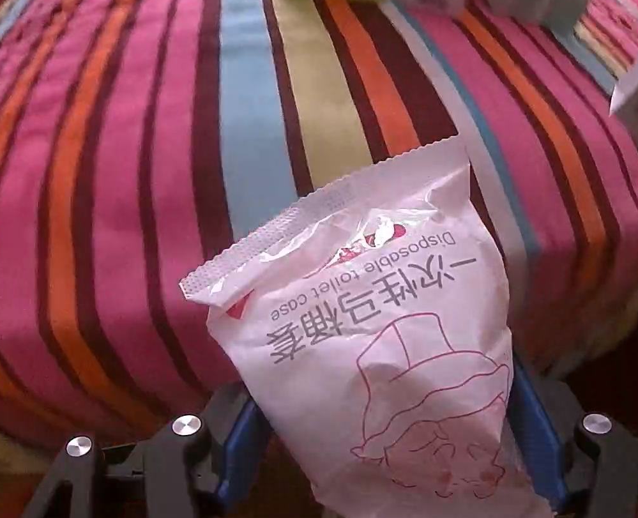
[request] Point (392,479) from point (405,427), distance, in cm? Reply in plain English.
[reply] 1.6 centimetres or so.
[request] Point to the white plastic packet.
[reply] (385,350)
